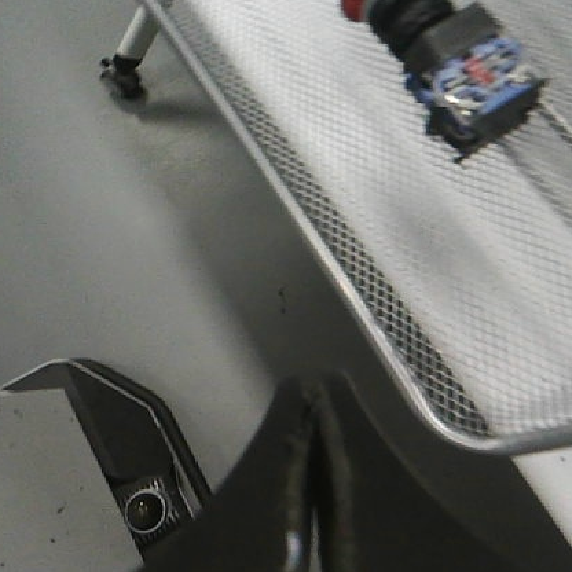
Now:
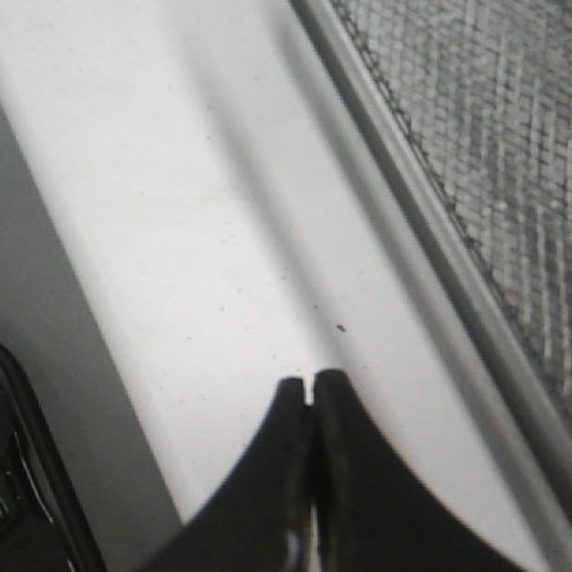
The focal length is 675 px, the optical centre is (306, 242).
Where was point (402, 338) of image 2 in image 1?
[504, 172]
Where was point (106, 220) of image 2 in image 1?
[323, 131]
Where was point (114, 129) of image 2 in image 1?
[320, 85]
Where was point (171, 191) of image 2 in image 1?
[356, 112]
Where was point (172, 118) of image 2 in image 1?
[350, 76]
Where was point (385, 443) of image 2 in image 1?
on the gripper
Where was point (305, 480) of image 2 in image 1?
on the gripper
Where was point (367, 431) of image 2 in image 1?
on the gripper
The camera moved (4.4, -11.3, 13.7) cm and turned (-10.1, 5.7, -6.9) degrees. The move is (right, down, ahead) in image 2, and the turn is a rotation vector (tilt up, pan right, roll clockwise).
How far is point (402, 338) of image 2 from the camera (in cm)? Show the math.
Same point in image 1: (504, 172)
Lens distortion: small
Without the rotation = (504, 172) rotated by (10.1, -5.7, 6.9) degrees = (452, 73)
Disparity in y = 73 - 338 = -265 px
Pixels from centre = 73 - 242 = -169 px
Depth = (focal length × move down - pixels from centre × move ahead) / disparity = (675 × (-11.3) - (-169) × 13.7) / (-265) = (-7627.5 - (-2315.3)) / (-265) = -5312.2 / (-265) = 20.0 cm
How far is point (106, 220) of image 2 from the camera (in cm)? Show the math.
Same point in image 1: (323, 131)
Lens distortion: small
Without the rotation = (323, 131) rotated by (10.1, -5.7, 6.9) degrees = (276, 3)
Disparity in y = 3 - 220 = -217 px
Pixels from centre = 3 - 242 = -239 px
Depth = (focal length × move down - pixels from centre × move ahead) / disparity = (675 × (-11.3) - (-239) × 13.7) / (-217) = (-7627.5 - (-3274.3)) / (-217) = -4353.2 / (-217) = 20.1 cm
